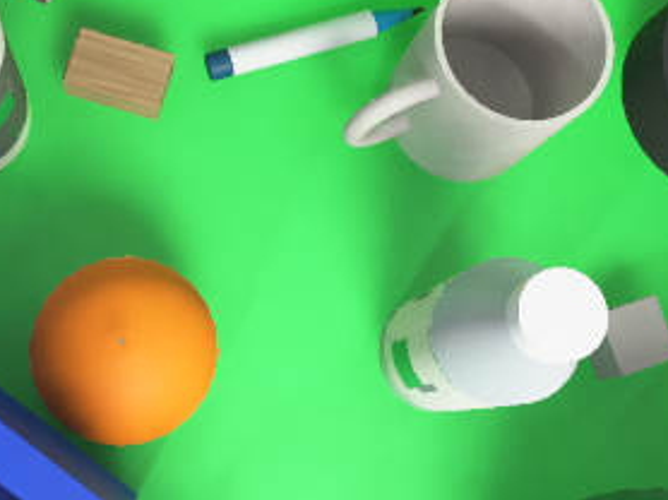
Q: Quick one: depth of the bottle at (491, 337)? Use inches. Leave out the unit.
A: 15.0
Q: Tell me if the spot at (68, 371) is nearer to the camera than 30 inches.
A: Yes
Q: For this image, determine the depth of the marker at (301, 42). Use inches. Leave out the unit.
A: 20.7
